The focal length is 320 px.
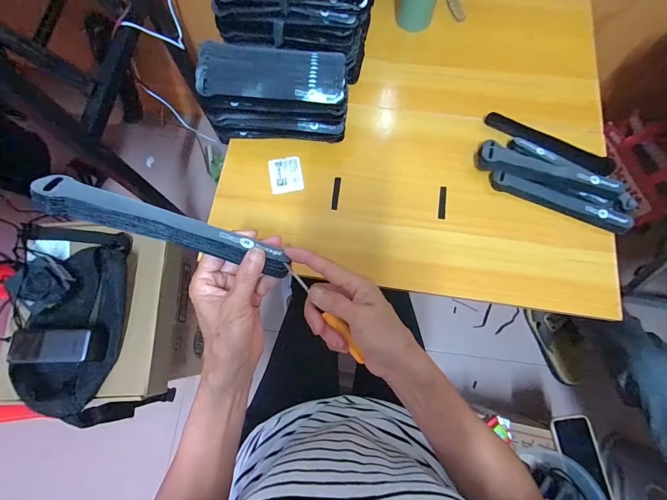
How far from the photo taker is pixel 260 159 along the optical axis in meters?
0.51

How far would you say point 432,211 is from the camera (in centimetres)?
48.6

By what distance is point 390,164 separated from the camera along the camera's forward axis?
1.685 ft

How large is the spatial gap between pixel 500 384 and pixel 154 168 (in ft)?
4.16

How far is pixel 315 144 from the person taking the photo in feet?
1.69

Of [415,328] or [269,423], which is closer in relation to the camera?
[269,423]

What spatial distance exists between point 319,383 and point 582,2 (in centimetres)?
81.1

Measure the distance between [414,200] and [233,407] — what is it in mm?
368

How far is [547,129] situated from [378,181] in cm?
29.7

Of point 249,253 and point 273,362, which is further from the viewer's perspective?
point 273,362

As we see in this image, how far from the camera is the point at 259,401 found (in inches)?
20.81

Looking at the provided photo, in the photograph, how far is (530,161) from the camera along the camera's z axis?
0.47 metres

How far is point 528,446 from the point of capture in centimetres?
67.3

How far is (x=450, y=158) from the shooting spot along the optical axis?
51.0 centimetres

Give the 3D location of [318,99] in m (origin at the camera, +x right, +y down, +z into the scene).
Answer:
(-0.021, -0.208, 0.443)

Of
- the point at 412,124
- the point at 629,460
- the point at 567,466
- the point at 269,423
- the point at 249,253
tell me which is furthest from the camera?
the point at 629,460

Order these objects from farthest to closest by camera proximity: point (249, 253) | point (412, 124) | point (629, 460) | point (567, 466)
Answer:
point (629, 460)
point (567, 466)
point (412, 124)
point (249, 253)

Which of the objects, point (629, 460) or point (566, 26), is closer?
point (566, 26)

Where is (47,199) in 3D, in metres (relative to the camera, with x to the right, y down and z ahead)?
(-0.208, -0.036, 0.233)

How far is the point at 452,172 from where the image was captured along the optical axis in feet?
1.64

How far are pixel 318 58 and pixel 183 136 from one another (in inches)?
32.72

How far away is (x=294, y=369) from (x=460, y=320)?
56.5cm

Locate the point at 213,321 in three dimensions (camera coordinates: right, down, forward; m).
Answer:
(-0.102, 0.060, 0.272)
